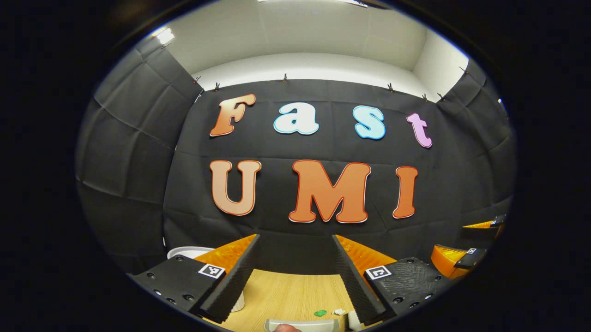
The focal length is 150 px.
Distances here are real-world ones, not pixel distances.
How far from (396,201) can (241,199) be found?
0.60 m

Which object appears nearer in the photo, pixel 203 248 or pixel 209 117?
pixel 203 248

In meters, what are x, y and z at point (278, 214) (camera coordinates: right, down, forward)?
(-0.059, 0.182, 0.485)

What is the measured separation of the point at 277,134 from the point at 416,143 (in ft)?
2.12

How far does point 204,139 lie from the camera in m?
0.61

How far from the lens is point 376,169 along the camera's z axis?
494 millimetres

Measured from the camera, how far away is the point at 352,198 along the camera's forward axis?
479mm

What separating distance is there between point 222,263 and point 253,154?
498 mm

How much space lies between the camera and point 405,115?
54.3cm

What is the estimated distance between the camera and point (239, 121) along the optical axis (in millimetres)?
627

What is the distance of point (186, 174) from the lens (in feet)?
1.80

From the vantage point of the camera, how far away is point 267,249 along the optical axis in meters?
0.47

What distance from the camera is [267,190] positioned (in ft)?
1.64

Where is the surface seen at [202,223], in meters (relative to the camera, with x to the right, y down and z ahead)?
(-0.396, 0.268, 0.497)

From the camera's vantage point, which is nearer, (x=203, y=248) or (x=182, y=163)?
(x=203, y=248)

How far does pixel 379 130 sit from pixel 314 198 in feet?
1.35

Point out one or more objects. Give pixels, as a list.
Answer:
- white scrap (339,311)
- green scrap (320,313)
- wooden desktop (286,295)
- grey dustpan (302,325)
